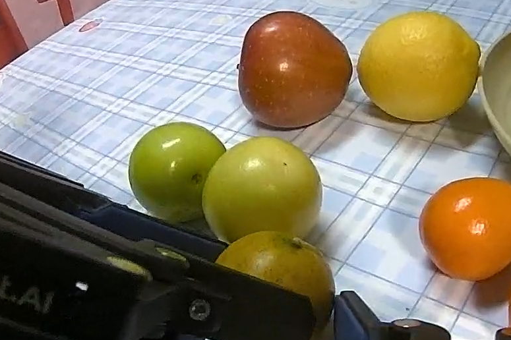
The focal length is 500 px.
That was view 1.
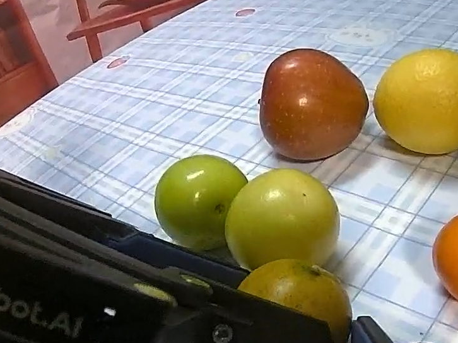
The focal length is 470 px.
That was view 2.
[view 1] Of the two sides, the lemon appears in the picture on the right.
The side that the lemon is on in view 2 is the right.
